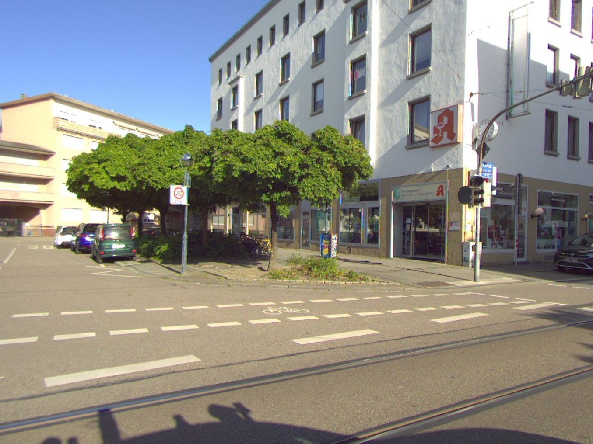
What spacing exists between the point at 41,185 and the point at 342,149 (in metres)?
46.9

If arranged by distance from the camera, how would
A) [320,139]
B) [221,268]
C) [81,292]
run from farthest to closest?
[221,268], [320,139], [81,292]

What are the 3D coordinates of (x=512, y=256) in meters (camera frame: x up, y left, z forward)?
(-1.34, -8.74, 17.39)

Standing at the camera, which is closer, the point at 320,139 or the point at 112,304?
the point at 112,304

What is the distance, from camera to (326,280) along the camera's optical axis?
1209cm

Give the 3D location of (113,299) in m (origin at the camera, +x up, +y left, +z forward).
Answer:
(-1.52, 3.73, 8.77)

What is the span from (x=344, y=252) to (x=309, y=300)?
46.9 feet

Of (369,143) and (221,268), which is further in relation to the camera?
(369,143)

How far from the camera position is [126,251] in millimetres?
19092

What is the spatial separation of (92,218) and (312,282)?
4980cm

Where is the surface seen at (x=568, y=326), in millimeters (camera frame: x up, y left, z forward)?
(-1641, -4433, 6995)

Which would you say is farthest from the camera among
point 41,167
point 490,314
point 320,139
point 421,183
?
point 41,167

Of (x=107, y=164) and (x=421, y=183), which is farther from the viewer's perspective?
(x=107, y=164)

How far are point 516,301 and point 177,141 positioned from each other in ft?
45.4

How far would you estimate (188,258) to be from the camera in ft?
62.9

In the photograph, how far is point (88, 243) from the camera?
23459 millimetres

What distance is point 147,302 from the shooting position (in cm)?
858

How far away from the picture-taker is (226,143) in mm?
12346

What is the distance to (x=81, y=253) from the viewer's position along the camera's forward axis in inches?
885

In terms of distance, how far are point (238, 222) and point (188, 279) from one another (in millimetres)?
25995

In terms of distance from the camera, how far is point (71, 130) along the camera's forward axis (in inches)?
2024

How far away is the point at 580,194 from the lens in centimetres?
2310

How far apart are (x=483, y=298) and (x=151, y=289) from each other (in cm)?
786
